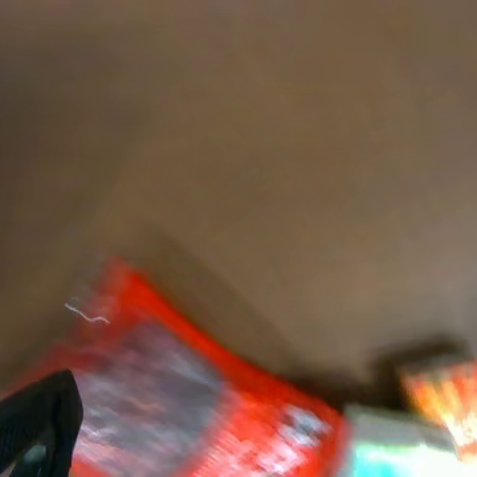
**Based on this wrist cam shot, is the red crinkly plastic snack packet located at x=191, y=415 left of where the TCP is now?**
yes

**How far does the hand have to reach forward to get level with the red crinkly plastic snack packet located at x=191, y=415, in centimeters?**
11.0

